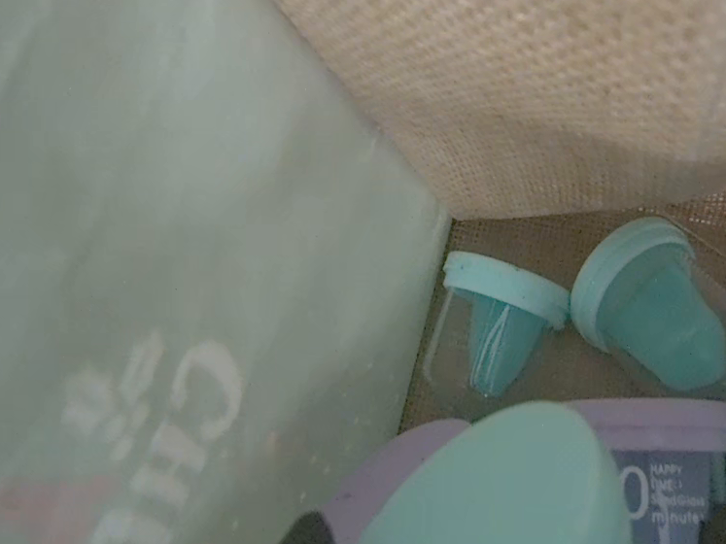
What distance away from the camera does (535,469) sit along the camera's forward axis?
90mm

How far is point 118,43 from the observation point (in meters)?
0.083

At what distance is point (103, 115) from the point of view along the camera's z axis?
0.278 ft

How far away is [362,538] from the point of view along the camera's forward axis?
0.337 feet

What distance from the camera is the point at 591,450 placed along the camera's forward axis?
3.41 inches

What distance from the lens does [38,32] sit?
0.249ft
